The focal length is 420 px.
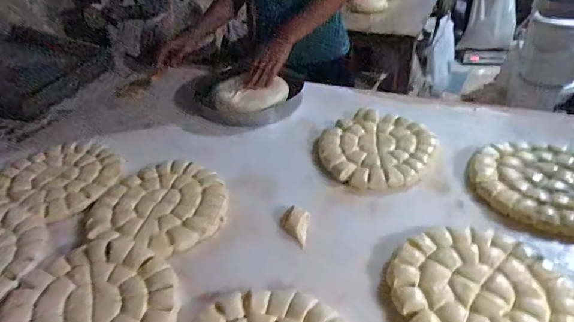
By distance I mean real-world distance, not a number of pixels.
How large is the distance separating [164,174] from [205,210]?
0.518 ft

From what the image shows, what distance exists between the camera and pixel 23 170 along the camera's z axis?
0.91m

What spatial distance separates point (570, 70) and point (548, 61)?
0.395 feet

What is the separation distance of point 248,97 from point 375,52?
97.5 centimetres

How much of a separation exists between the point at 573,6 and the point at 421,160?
1.94 metres

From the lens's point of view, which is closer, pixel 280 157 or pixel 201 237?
pixel 201 237

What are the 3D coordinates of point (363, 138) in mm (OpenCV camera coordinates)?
(182, -53, 995)

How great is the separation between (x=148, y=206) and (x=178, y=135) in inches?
10.92

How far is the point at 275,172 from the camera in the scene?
3.756 feet

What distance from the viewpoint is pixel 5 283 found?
2.280 feet

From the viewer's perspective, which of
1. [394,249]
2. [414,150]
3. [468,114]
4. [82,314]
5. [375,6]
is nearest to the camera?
[82,314]

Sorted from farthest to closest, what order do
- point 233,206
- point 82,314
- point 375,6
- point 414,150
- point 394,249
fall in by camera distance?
point 375,6
point 414,150
point 233,206
point 394,249
point 82,314

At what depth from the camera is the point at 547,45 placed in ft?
7.47

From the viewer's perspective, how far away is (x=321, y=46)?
4.236 ft

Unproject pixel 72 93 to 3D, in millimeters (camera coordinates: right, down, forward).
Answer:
(-653, -205, 1271)

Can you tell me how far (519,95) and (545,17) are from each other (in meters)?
0.44

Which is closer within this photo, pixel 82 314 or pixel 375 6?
pixel 82 314

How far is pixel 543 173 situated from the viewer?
33.68 inches

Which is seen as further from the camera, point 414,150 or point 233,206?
point 414,150

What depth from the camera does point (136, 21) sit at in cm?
168.0

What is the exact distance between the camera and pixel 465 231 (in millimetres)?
740

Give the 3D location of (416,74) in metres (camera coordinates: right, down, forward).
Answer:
(0.810, -0.543, 2.624)

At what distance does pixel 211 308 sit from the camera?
2.123ft
